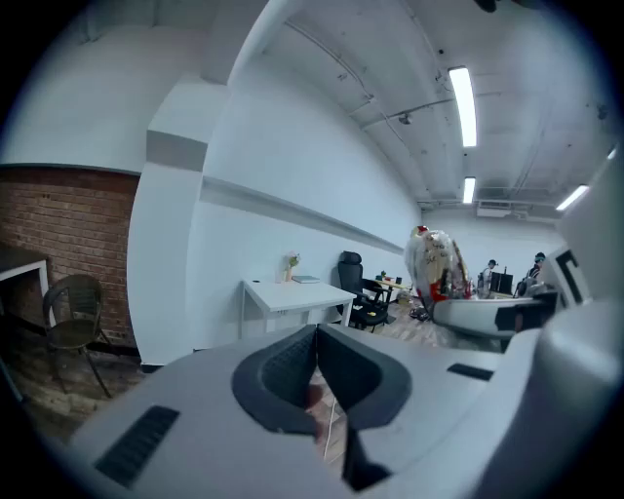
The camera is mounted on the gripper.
[request] I want to know how far the spot at (182,197) is from the camera. A rough figure will do.
[reply] 0.7 m
[request] Work out how far the spot at (359,140) is from the camera's viewpoint. A rough figure will do.
[reply] 1.9 m
[request] camera to the spot at (372,136) distance pls
A rough figure will do.
[reply] 2.1 m
[request] In three-dimensional space, how far apart are the spot at (359,140) and the spot at (231,284)? A rough figure will do.
[reply] 2.6 m
[request] depth check: the spot at (204,206) beyond the spot at (231,284)? Write 1 for yes and 0 for no.
[reply] 0
[request] Compute the norm of the vector from the spot at (182,197) to the spot at (372,136). A rough figure will do.
[reply] 2.9 m
